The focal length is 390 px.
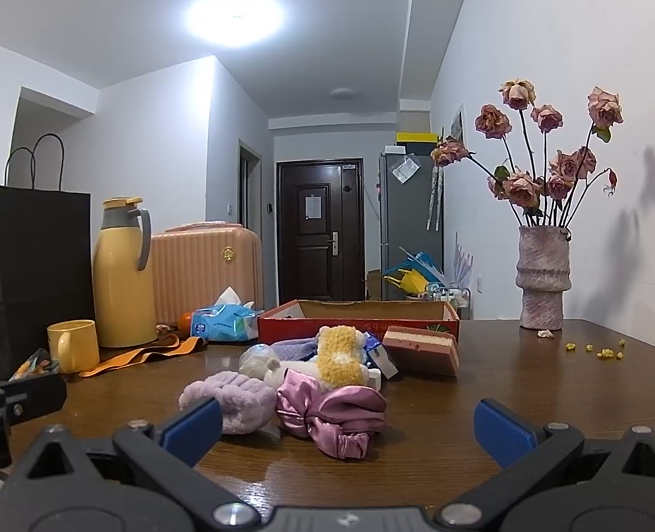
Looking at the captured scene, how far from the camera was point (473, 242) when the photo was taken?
7.282 feet

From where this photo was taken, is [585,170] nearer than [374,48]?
Yes

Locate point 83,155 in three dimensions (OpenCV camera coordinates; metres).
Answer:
(-2.386, -1.144, 3.142)

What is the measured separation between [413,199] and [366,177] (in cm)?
181.1

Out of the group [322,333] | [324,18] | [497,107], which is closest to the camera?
[322,333]

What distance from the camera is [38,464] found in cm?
5.9

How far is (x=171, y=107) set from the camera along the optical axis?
302.5 centimetres

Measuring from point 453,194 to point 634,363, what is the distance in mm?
2448

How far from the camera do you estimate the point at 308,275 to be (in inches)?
202.26

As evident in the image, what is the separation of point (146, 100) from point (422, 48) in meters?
2.42

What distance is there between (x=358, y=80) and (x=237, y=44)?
137.1 centimetres

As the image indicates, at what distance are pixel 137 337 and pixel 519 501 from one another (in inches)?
31.21

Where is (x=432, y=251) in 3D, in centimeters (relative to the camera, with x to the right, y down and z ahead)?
(90.3, -13.8, 327.9)

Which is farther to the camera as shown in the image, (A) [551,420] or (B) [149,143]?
(B) [149,143]

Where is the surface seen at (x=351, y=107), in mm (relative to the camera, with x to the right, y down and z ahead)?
(272, -1960, 4478)

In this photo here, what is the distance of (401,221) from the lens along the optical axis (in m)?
3.30

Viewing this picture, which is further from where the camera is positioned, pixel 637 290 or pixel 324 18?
pixel 324 18

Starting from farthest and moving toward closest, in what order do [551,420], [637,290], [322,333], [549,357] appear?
1. [637,290]
2. [549,357]
3. [322,333]
4. [551,420]

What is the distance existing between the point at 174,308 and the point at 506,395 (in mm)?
731

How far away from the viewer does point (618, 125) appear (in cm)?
68.2

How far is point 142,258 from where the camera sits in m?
0.71

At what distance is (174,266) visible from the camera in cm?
85.8

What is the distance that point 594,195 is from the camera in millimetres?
837
